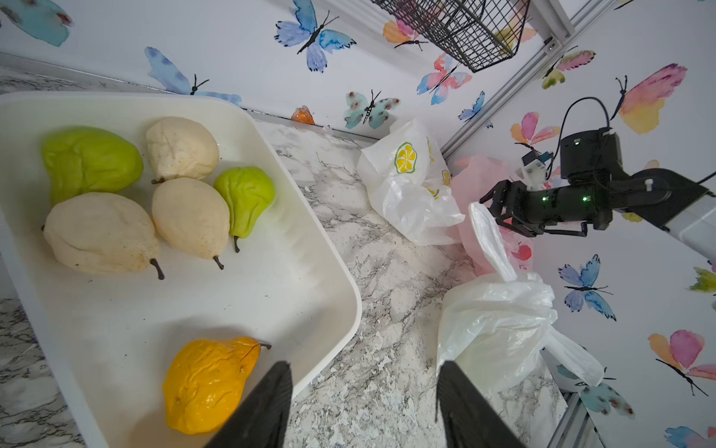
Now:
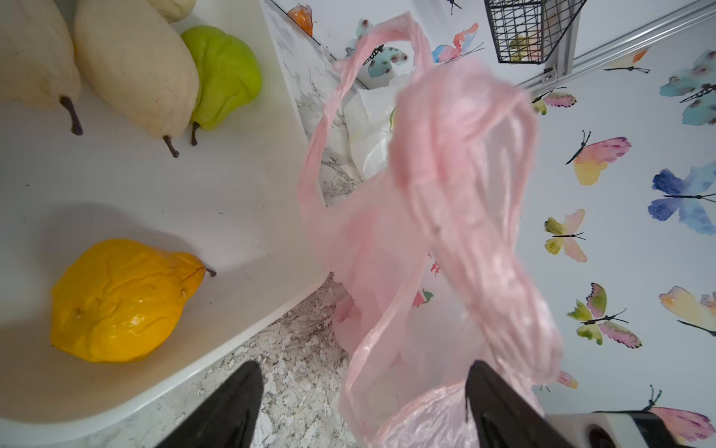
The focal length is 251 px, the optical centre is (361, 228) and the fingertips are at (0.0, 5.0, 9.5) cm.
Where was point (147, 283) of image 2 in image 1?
[213, 369]
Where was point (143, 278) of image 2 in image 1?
[210, 366]
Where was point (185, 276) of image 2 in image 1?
[242, 355]
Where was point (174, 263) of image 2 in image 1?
[233, 348]
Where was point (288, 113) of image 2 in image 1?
[298, 202]
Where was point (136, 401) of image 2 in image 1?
out of view
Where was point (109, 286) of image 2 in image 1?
[190, 377]
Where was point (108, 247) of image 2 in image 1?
[188, 349]
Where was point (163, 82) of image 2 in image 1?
[204, 223]
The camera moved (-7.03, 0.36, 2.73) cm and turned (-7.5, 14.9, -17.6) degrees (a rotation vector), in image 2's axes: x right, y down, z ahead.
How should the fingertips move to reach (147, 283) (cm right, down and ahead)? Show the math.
Match in image 1: (213, 369)
Lens distortion: small
Corrected for the turn = (213, 369) rotated by (7.5, -14.9, 17.6) degrees = (79, 287)
Shift in x = 79 − 147 = -68 px
Pixels from centre = 79 − 361 = -282 px
Depth = (focal length × move right − pixels from centre × move ahead) / shift = (251 × (-7.03) − (-282) × 2.73) / (-68) = (-1764.53 − (-769.86)) / (-68) = -994.67 / (-68) = 14.6 cm
Right of the camera ≈ -12.5 cm
Down from the camera ≈ 3.0 cm
From the fingertips = (right, down, depth) − fingertips = (-12.5, 3.0, 14.6) − (0.0, 5.0, 9.5) = (-12.5, -2.0, 5.1) cm
If I closed now, would that point be between the fingertips? no
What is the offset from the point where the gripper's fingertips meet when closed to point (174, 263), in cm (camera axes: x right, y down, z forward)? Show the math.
Match in image 1: (233, 348)
Lens distortion: small
Corrected for the turn = (233, 348) rotated by (7.5, -14.9, 17.6) degrees = (113, 269)
Shift in x = 113 − 174 = -61 px
Pixels from centre = 113 − 361 = -248 px
Depth = (focal length × move right − pixels from centre × move ahead) / shift = (251 × (-7.03) − (-248) × 2.73) / (-61) = (-1764.53 − (-677.04)) / (-61) = -1087.49 / (-61) = 17.8 cm
Right of the camera ≈ -13.3 cm
Down from the camera ≈ 2.3 cm
From the fingertips = (right, down, depth) − fingertips = (-13.3, 2.3, 17.8) − (0.0, 5.0, 9.5) = (-13.3, -2.7, 8.3) cm
If I closed now, would that point be between the fingertips? no
